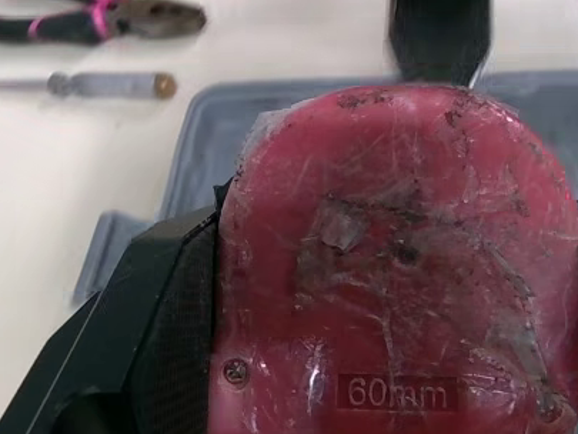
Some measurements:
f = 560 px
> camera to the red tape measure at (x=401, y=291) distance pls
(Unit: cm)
8.2 cm
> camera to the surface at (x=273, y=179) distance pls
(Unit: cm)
8.8 cm
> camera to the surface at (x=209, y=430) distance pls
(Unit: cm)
8.7 cm
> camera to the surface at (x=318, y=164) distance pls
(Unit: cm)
8.6 cm
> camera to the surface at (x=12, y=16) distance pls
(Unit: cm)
35.3 cm
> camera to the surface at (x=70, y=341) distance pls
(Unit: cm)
6.7 cm
